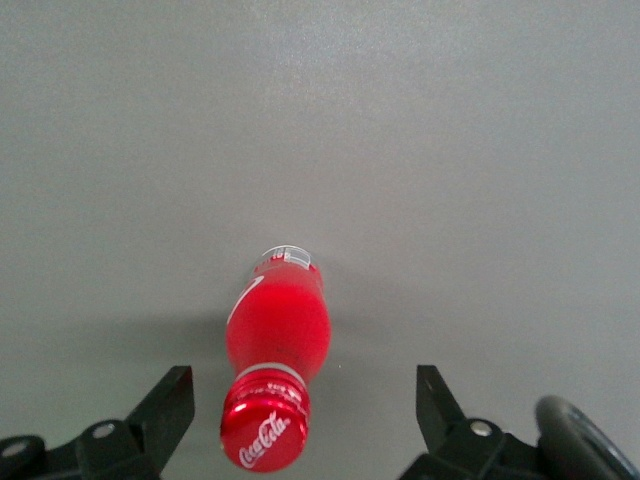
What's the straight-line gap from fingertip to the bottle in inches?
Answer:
0.9
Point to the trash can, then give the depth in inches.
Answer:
Not in the image.
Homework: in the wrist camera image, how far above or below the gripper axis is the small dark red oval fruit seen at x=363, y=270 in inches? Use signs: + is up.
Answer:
Not in view.
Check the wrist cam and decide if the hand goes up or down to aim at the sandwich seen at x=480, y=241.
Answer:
No sandwich in this image.
